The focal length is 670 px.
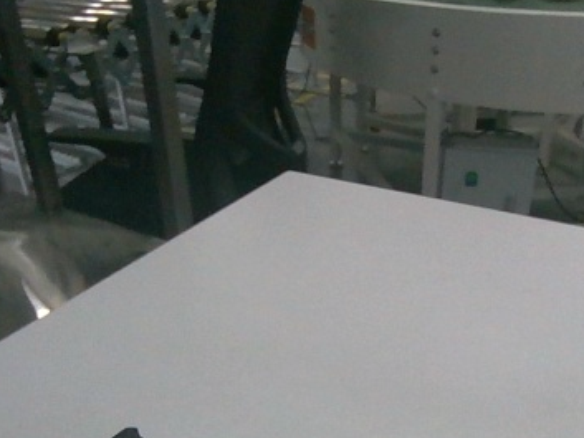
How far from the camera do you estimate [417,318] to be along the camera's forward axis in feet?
1.91

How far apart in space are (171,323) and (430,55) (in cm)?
131.1

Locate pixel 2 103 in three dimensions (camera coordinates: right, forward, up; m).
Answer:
(-0.662, 1.662, 0.263)

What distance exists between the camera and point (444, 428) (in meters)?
0.45

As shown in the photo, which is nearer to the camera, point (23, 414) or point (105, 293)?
point (23, 414)

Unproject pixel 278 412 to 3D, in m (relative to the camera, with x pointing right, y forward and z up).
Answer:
(-0.010, 0.477, -0.140)

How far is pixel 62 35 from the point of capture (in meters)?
1.79

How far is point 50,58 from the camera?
5.746 feet

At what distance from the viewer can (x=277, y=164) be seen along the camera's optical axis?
5.029 feet

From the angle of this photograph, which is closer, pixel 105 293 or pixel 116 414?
pixel 116 414

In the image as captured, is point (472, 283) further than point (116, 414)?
Yes

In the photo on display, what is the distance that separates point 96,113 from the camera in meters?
1.86

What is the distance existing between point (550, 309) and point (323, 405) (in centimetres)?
23.9

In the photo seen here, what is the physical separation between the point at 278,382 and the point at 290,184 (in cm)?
41.0

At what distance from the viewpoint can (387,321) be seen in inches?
22.79

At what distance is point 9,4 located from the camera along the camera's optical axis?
133.7cm

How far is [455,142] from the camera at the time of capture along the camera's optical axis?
1.81m

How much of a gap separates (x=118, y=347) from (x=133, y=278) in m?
0.12

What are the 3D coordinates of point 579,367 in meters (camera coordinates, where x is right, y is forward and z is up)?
(0.227, 0.499, -0.117)

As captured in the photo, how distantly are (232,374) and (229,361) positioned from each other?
0.062 feet

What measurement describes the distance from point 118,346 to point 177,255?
16.7 cm
